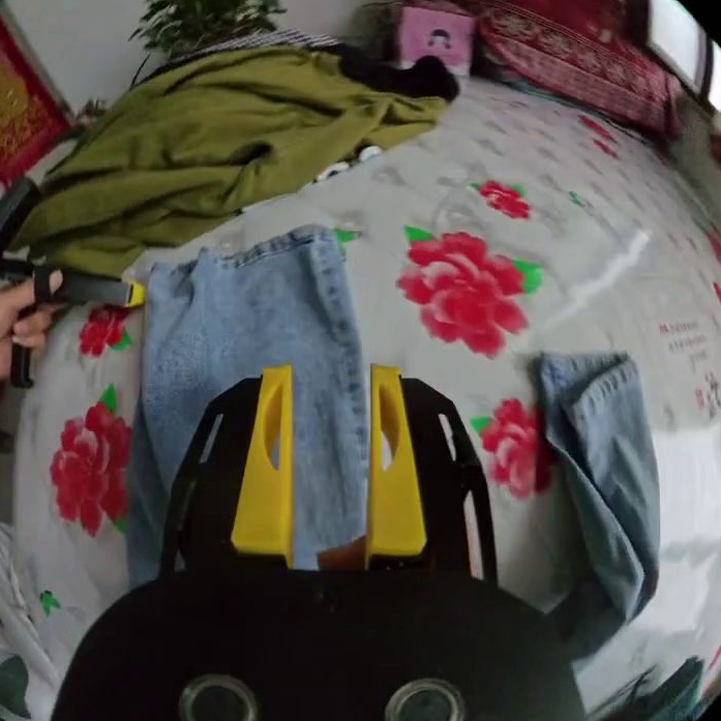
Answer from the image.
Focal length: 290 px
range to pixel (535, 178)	388 millimeters.
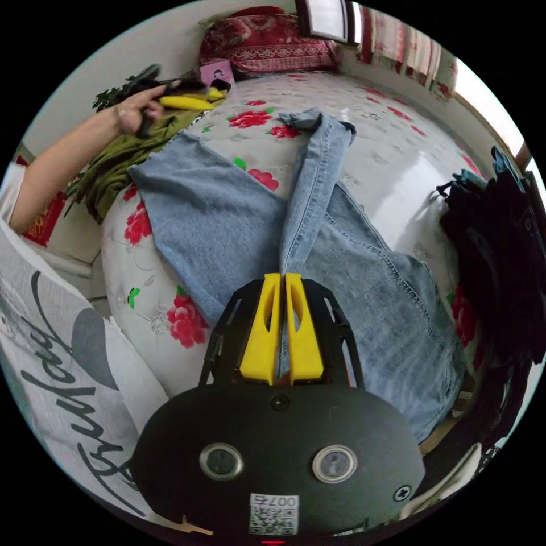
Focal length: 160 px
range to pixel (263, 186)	251 millimeters.
